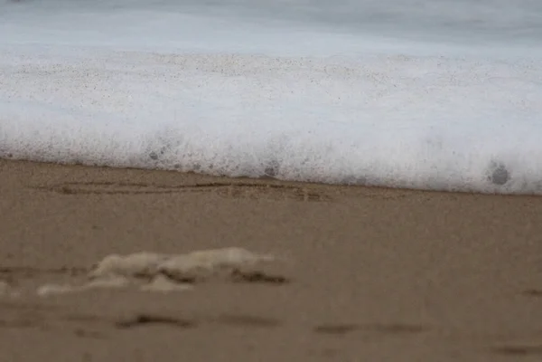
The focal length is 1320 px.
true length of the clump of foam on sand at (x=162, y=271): 32 cm
